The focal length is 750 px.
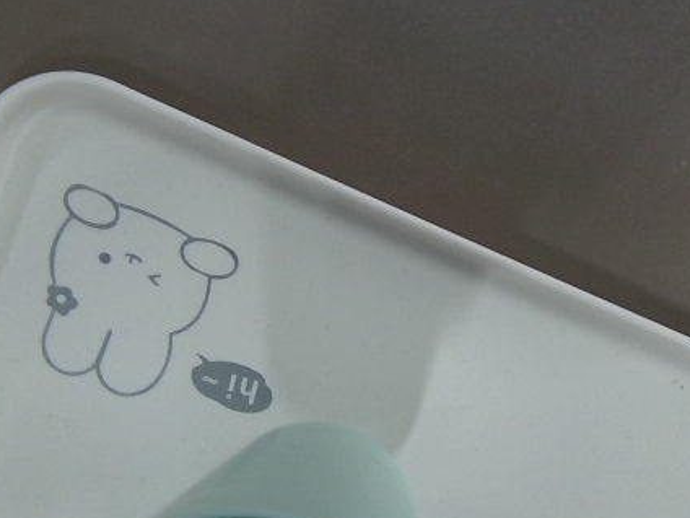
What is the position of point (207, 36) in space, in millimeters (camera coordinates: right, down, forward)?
(-43, -70, 238)

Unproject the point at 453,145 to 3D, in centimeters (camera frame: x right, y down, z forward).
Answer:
(3.5, -3.7, 24.2)

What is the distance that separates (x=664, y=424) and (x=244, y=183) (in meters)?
0.164

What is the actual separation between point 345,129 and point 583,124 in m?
0.077

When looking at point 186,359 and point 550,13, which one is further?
point 186,359

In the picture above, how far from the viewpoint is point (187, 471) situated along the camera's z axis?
0.263 meters

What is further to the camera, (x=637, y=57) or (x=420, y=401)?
(x=420, y=401)

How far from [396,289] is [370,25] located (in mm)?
85

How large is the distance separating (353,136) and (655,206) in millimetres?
102

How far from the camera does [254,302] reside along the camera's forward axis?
0.251 meters

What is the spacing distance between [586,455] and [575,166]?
0.100 m

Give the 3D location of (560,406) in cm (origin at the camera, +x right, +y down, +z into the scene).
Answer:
(7.4, 5.0, 25.5)

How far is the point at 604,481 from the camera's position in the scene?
0.260 m

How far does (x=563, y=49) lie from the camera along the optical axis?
23.5cm

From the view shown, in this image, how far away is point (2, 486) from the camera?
0.874 feet

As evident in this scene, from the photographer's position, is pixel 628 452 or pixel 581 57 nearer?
pixel 581 57

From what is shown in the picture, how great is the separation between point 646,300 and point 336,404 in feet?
0.364

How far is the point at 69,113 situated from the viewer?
9.39 inches

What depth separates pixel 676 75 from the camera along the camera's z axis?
0.235 meters

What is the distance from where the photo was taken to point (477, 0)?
23.3cm

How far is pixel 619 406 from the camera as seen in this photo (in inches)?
10.01
